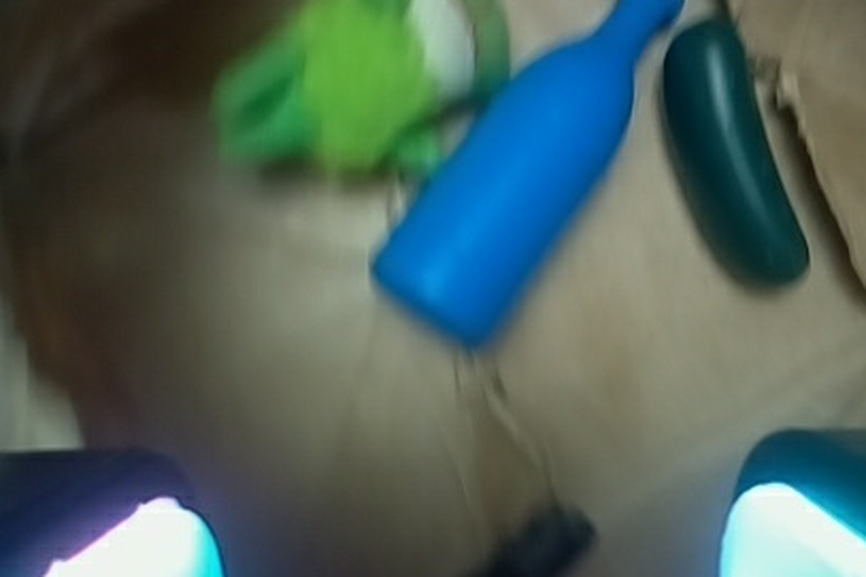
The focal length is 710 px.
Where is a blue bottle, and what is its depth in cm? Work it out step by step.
Pixel: (490, 218)
Opposite edges: (490, 106), (597, 182)
Size in pixels = √((597 - 490)² + (182 - 106)²) = 131 px
Actual size ≈ 3.1 cm
Depth = focal length · actual size / size in pixels = 710 · 3.1 / 131 = 16.8 cm
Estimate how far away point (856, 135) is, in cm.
18.9
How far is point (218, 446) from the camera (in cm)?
18.3
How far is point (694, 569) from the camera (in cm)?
18.6
